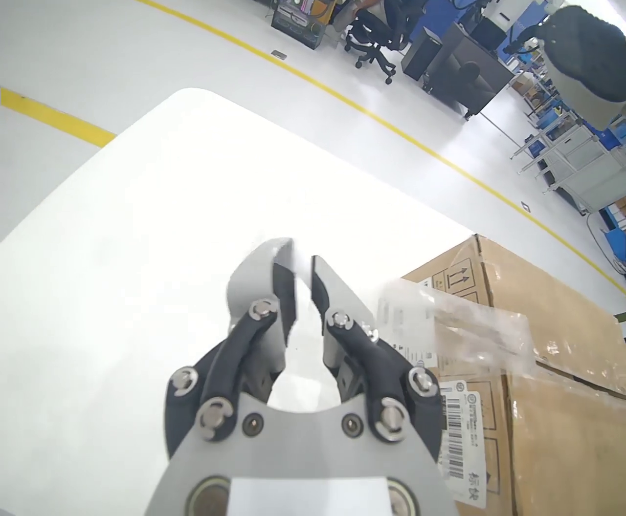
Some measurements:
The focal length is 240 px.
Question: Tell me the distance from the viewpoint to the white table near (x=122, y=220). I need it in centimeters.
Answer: 27.2

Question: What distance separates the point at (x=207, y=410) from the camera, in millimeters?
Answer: 60

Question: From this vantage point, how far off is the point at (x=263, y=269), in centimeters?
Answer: 10.9

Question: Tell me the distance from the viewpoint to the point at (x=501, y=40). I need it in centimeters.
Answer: 237.5

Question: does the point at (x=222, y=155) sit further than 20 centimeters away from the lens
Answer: Yes.

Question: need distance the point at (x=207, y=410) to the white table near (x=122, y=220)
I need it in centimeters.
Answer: 30.0

